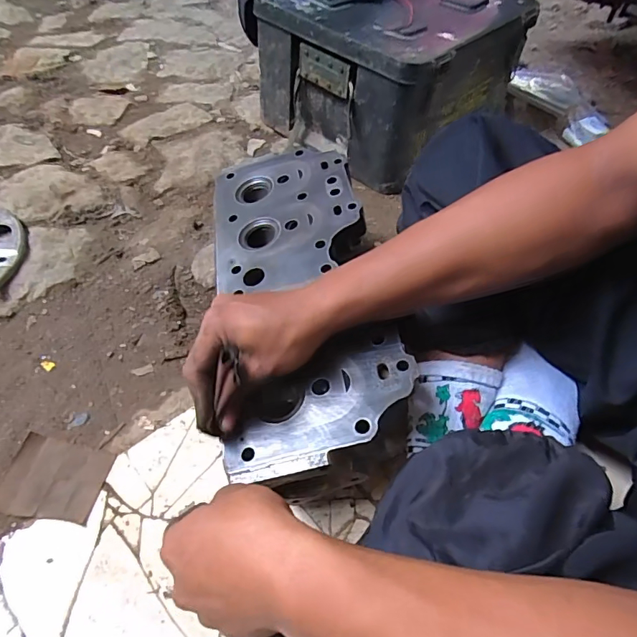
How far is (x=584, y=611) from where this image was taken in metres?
0.199

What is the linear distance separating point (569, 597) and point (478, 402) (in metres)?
0.242

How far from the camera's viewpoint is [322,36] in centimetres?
70.3

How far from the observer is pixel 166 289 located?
62.1cm

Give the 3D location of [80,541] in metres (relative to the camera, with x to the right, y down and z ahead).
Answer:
(-0.224, 0.209, 0.417)

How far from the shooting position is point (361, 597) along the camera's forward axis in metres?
0.207

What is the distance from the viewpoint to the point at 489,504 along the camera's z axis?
0.317 meters

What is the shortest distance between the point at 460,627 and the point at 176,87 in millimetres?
1136

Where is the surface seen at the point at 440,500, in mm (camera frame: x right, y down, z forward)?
(86, 129, 324)

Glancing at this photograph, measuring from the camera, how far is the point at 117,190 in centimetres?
75.4

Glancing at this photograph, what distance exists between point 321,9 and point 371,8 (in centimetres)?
8.9

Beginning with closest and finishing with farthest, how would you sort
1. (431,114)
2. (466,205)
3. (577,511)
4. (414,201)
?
(577,511) → (466,205) → (414,201) → (431,114)

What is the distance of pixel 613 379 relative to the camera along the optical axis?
0.421 metres

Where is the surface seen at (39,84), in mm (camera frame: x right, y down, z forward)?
(-622, -521, 983)

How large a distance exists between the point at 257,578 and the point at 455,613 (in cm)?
9.4

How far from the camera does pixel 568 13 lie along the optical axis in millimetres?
1549

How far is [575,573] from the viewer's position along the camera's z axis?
0.875ft

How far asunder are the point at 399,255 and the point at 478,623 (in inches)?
9.70

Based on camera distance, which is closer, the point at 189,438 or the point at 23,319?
the point at 189,438

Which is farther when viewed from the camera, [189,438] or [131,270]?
[131,270]

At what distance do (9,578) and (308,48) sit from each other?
80.3 centimetres

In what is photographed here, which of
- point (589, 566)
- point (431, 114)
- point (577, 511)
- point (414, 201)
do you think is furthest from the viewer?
point (431, 114)
